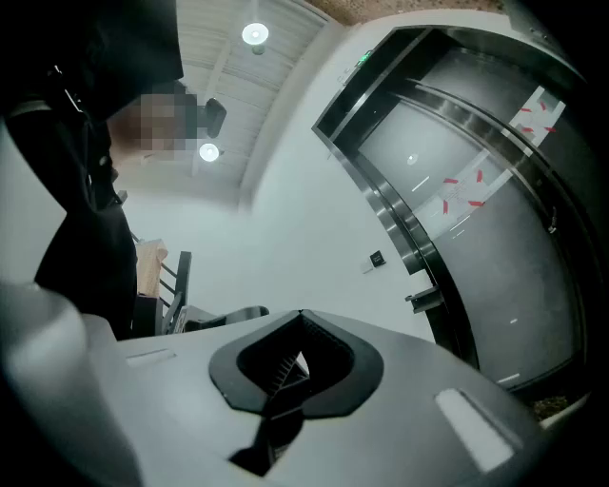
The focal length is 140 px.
Which one's nearer, the holder near [425, 301] or the spot at [204, 168]? The holder near [425, 301]
The spot at [255, 127] and the spot at [397, 155]: which is further from the camera? The spot at [255, 127]
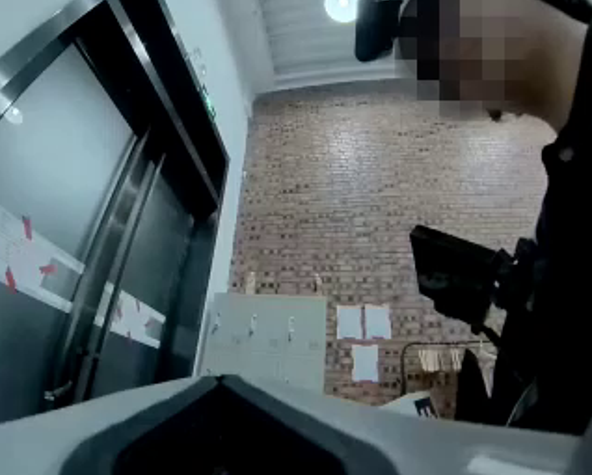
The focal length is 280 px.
Which one's nearer, the spot at [242, 69] or the spot at [116, 244]? The spot at [116, 244]
The spot at [40, 308] and the spot at [270, 155]: which is further from the camera? The spot at [270, 155]
